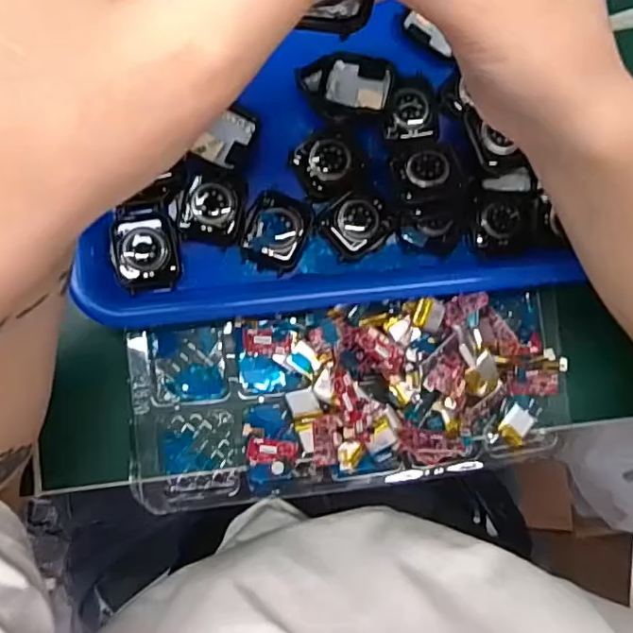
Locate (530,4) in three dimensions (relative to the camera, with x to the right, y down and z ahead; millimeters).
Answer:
(65, -95, 177)

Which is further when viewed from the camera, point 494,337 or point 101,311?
point 494,337

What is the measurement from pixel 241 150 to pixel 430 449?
0.687 ft

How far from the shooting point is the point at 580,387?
36.1 cm

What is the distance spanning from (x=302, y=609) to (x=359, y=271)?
0.190 meters

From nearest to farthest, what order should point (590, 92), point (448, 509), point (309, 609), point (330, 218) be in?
point (590, 92) → point (309, 609) → point (330, 218) → point (448, 509)

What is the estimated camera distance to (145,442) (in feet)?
1.108

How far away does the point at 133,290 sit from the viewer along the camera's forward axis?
1.078ft

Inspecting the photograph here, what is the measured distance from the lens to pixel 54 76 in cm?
11.4

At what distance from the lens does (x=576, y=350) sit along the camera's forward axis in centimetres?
36.6

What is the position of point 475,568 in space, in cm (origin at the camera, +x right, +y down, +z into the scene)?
(8.8, 13.9, 32.1)

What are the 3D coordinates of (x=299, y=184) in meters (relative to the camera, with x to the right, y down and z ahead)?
(-0.010, -0.078, 0.346)

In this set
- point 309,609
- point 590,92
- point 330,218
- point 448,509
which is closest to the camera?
point 590,92

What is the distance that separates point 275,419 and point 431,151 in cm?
18.5

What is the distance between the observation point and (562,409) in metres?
0.364

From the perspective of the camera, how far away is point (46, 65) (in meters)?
0.113

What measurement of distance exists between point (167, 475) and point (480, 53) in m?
0.278

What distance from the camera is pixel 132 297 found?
0.327 metres

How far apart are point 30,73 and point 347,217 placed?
242 millimetres

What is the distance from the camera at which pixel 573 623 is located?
0.267m

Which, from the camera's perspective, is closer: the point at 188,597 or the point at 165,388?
the point at 188,597

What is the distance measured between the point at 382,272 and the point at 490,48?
0.177 metres
